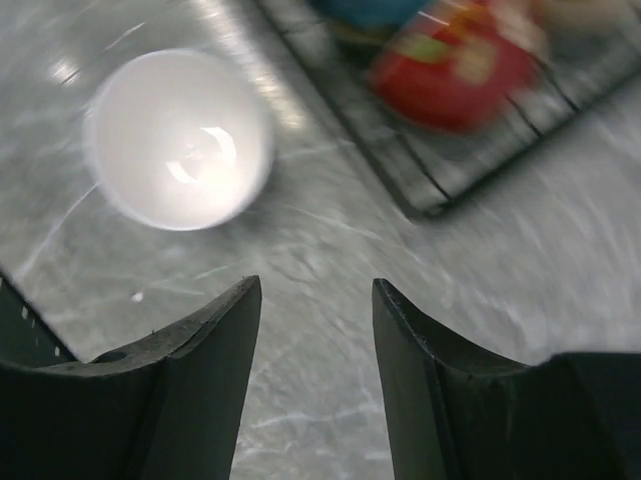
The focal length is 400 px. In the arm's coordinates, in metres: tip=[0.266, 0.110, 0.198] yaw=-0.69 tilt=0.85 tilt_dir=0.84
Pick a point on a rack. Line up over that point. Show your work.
Rack: pixel (428, 170)
Spot straight below the gripper: (314, 253)
Offset right in the picture ≈ 0.097 m
Offset up in the picture ≈ 0.070 m
Picture right, in the arm's axes = (cos(yaw), sin(yaw)) = (cos(-0.69), sin(-0.69)) = (0.771, -0.637)
Picture up, in the arm's axes = (-sin(yaw), cos(yaw)) = (0.637, 0.771)
Move = offset right · picture right + offset up · picture up = 0.097 · (0.771, -0.637) + 0.070 · (0.637, 0.771) = (0.119, -0.008) m
Goal = tip + move = (0.266, 0.110) + (0.119, -0.008) = (0.385, 0.102) m
Distance to move = √(0.119² + (-0.008)²) = 0.119 m
Lined up before the move (within 0.02 m)? 0.119 ≥ 0.02, so no
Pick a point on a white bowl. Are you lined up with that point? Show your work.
White bowl: pixel (176, 129)
Spot straight below the gripper: (314, 253)
Offset right in the picture ≈ -0.108 m
Offset up in the picture ≈ 0.098 m
Picture right, in the arm's axes = (cos(yaw), sin(yaw)) = (cos(-0.69), sin(-0.69)) = (0.771, -0.637)
Picture up, in the arm's axes = (-sin(yaw), cos(yaw)) = (0.637, 0.771)
Move = offset right · picture right + offset up · picture up = -0.108 · (0.771, -0.637) + 0.098 · (0.637, 0.771) = (-0.021, 0.144) m
Goal = tip + move = (0.266, 0.110) + (-0.021, 0.144) = (0.245, 0.254) m
Distance to move = √((-0.021)² + 0.144²) = 0.146 m
Lined up (within 0.02 m)? 0.146 ≥ 0.02, so no
